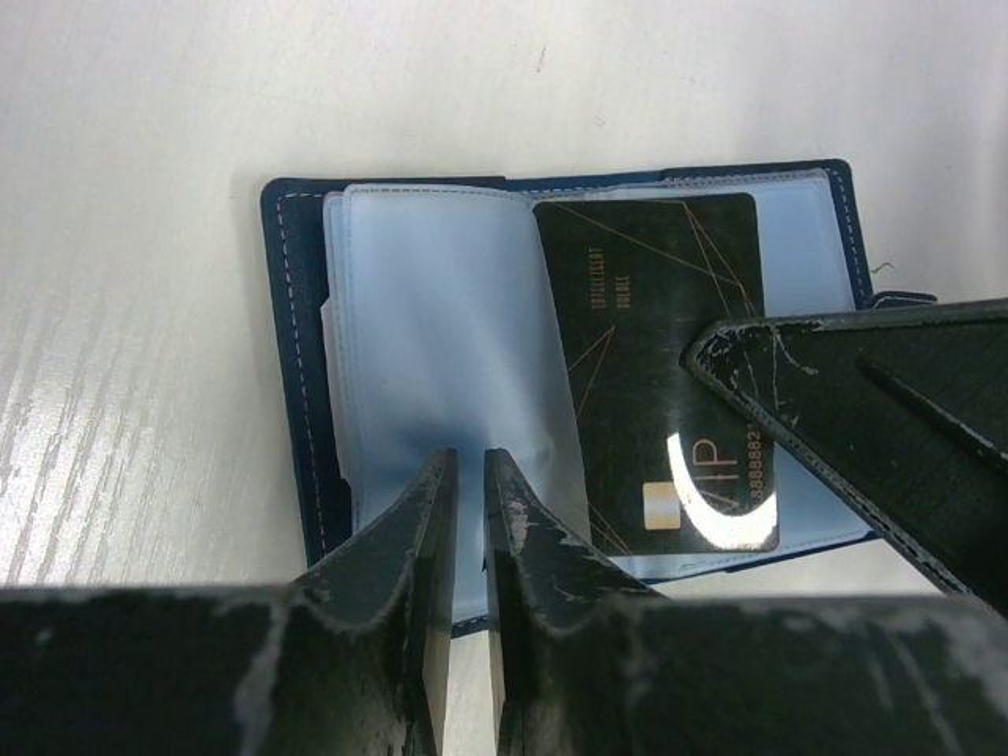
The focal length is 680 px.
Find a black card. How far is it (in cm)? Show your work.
Pixel: (654, 263)
Edges: (645, 200), (667, 554)
Span in the image = √((667 − 645)² + (554 − 200)²) = 355 px
Real span ≈ 8.2 cm
Depth = focal length × real span ÷ span in the image = 680 × 8.2 ÷ 355 = 15.7 cm
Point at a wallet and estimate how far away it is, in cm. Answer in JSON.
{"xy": [413, 300], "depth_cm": 14.4}
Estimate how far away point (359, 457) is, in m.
0.141
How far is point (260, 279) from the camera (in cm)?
14.4
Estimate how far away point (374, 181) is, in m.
0.153
